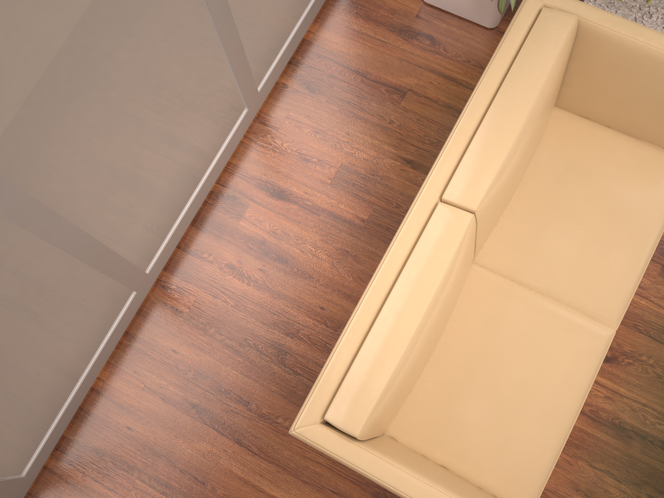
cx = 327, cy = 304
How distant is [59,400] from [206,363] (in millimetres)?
633

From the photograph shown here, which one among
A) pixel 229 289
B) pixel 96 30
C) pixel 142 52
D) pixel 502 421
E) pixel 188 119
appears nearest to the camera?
pixel 96 30

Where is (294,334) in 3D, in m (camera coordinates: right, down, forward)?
(-0.16, 0.14, 2.63)

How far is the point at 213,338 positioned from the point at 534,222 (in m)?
1.48

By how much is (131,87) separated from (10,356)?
1.02m

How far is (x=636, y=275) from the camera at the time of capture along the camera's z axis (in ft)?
7.08

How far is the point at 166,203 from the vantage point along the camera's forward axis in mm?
2478

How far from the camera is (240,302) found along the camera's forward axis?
2684mm

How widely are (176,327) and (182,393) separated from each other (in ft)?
1.01

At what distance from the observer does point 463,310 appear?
86.3 inches

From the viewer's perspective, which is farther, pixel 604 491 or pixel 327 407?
pixel 604 491

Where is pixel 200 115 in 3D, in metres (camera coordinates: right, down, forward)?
(-0.53, -0.79, 2.39)

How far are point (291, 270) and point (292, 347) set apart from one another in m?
0.37

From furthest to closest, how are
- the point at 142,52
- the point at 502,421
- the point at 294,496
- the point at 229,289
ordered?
the point at 229,289, the point at 294,496, the point at 502,421, the point at 142,52

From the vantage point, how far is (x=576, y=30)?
198 cm

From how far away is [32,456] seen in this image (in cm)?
246

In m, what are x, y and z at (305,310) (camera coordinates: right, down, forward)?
(-0.11, 0.03, 2.65)

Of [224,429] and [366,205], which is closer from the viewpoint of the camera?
[224,429]

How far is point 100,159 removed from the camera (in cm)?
194

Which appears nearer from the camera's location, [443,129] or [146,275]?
[146,275]

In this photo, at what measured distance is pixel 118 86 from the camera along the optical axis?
185 centimetres

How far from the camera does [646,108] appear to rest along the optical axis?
7.04 ft

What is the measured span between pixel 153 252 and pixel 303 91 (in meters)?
1.12
